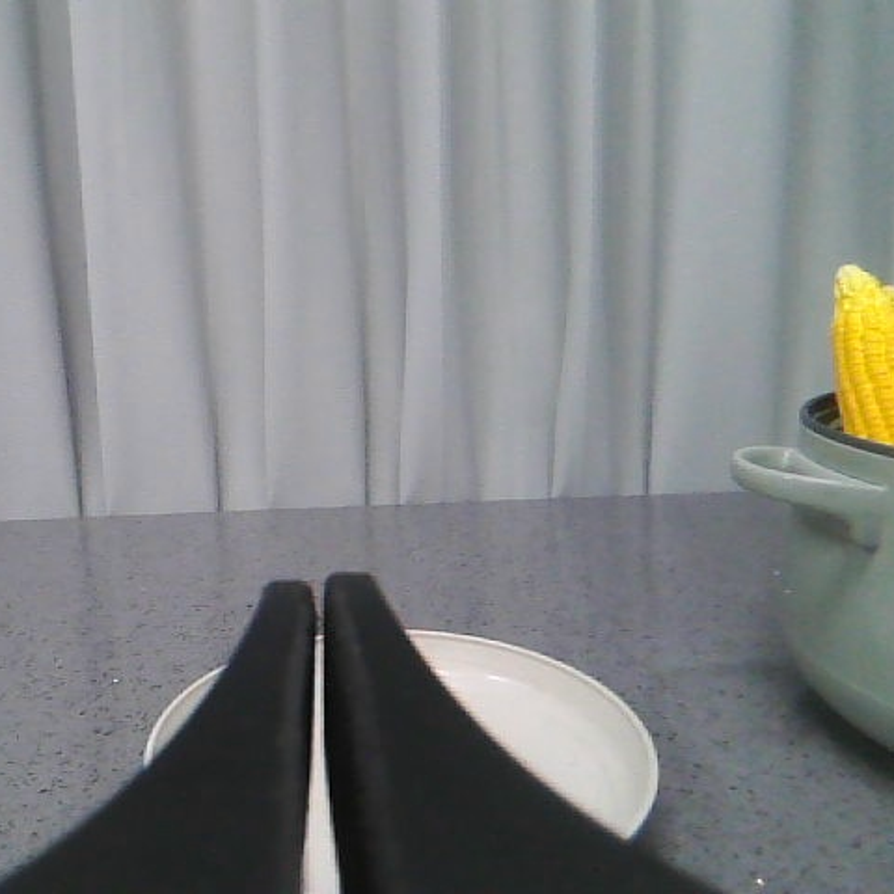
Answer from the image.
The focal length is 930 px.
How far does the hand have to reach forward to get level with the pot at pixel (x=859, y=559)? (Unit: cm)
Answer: 21.4 centimeters.
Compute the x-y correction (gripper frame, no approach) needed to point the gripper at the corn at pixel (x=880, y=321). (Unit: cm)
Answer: Right 26.7 centimeters; down 4.9 centimeters.
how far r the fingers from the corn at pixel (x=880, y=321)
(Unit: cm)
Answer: 41.4 centimeters.
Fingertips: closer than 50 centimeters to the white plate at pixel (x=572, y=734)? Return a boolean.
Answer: True
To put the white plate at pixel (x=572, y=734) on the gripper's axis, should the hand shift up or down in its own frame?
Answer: Down.
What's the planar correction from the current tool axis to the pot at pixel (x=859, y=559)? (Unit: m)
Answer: Right 0.217 meters; down 0.117 meters.
